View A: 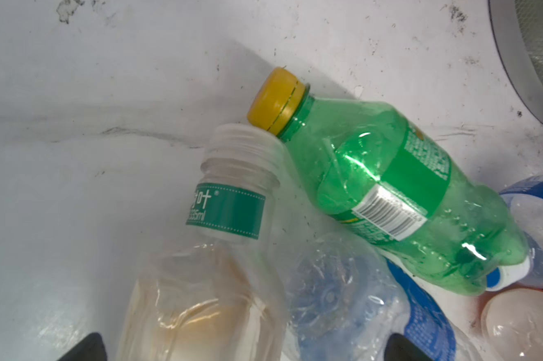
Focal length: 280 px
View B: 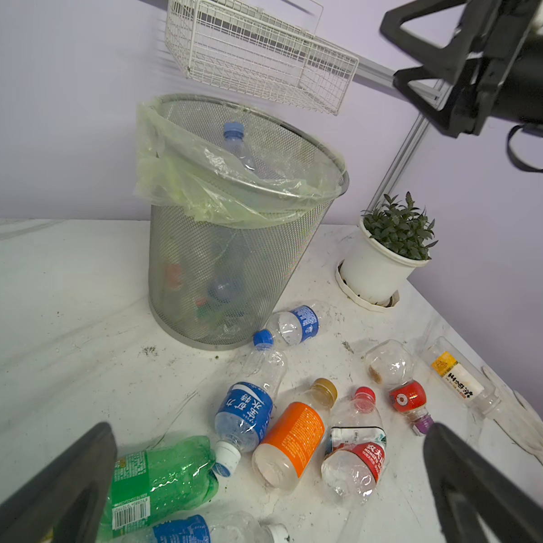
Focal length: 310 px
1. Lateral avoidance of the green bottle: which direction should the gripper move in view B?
Right.
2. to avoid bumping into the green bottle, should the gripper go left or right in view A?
Left.
